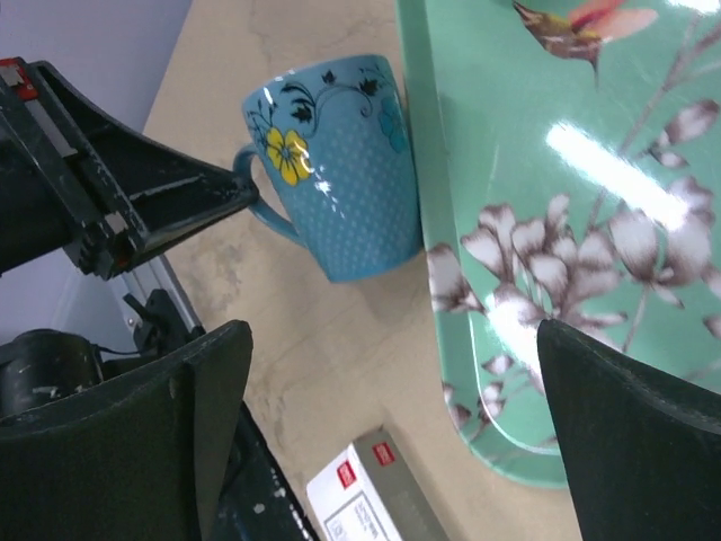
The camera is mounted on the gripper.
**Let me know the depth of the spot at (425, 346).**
28.3 cm

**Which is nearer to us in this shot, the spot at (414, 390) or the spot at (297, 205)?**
the spot at (297, 205)

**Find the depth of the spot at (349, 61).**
22.6 cm

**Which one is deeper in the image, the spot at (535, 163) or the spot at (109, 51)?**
the spot at (109, 51)

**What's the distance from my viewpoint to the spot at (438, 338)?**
25.5 cm

